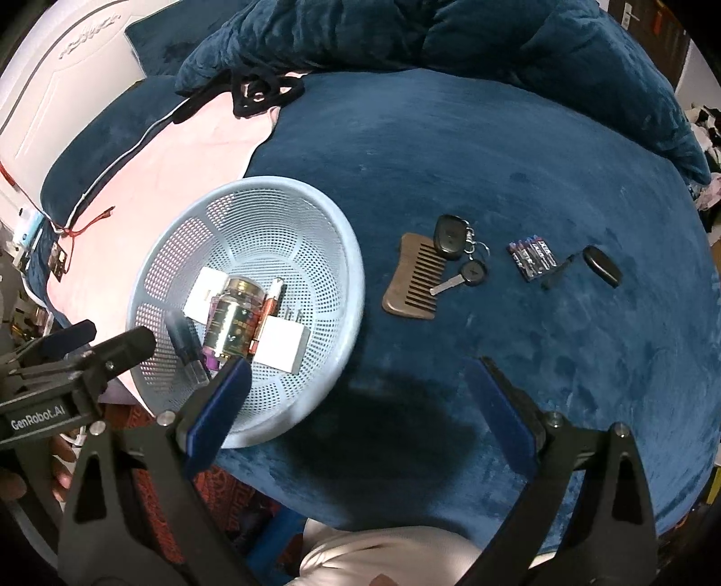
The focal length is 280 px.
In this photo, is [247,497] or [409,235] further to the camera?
[247,497]

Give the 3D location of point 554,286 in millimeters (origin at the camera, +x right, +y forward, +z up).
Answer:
(218, 247, 2)

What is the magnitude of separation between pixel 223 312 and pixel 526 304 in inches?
11.77

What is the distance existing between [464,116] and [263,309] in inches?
17.65

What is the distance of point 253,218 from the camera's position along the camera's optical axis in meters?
0.294

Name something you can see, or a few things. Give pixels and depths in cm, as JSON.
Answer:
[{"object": "wooden comb", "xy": [412, 282], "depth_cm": 26.9}, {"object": "basket", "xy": [356, 271], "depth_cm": 20.0}]

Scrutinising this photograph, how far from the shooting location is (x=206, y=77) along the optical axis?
0.523 meters

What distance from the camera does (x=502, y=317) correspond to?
0.244m

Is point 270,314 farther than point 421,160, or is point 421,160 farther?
point 421,160

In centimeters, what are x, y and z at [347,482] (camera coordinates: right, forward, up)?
(-0.8, 20.4, -17.5)

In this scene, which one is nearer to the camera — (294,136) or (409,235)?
(409,235)

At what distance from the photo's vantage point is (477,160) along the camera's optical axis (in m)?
0.340

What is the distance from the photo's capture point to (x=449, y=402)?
219mm

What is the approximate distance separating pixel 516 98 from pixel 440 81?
171 mm

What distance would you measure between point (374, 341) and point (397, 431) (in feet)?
0.281

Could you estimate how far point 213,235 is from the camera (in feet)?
0.979

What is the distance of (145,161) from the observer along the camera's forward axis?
47.4 centimetres

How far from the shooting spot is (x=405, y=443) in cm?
21.0
